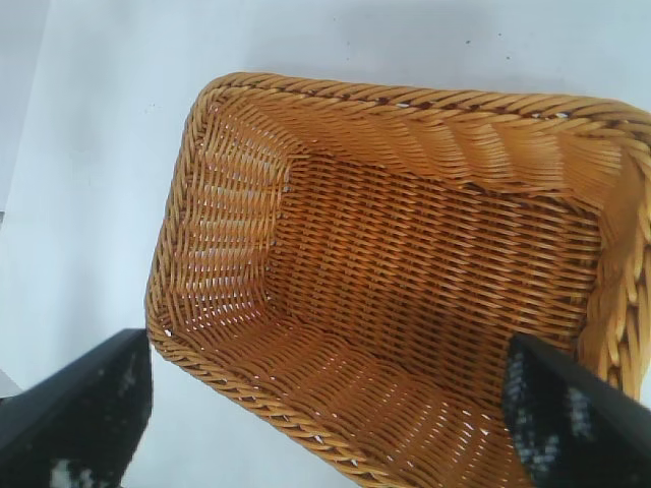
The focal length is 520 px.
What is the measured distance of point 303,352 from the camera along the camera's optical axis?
0.329m

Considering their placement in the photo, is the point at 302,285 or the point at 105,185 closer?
the point at 302,285

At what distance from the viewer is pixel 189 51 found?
0.460m

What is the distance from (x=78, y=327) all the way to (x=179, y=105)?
0.255 meters

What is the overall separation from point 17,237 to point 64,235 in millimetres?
102

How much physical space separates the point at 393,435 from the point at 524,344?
6.47 inches

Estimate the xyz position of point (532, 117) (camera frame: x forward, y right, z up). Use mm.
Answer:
(210, 82, 47)

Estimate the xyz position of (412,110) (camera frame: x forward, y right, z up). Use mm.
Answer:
(241, 40, 57)

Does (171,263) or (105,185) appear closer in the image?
(171,263)

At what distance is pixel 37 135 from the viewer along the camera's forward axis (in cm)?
61.1

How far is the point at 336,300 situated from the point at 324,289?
0.011 metres

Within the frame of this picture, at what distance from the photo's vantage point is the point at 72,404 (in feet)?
0.287

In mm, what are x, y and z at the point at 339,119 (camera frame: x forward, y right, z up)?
(292, 7, 64)

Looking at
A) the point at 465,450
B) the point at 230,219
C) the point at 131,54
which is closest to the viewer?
the point at 465,450

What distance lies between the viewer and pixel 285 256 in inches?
15.09

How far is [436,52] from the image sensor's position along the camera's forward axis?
32.4cm

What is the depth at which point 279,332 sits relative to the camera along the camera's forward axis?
34.9 centimetres

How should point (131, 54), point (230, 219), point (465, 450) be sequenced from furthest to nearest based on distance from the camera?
point (131, 54)
point (230, 219)
point (465, 450)

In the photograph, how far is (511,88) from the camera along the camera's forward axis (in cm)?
29.7

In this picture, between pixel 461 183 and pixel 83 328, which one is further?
pixel 83 328

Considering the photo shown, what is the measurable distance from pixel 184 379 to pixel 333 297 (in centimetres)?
17.2

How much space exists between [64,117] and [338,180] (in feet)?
1.229

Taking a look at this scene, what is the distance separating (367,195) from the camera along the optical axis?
349 millimetres
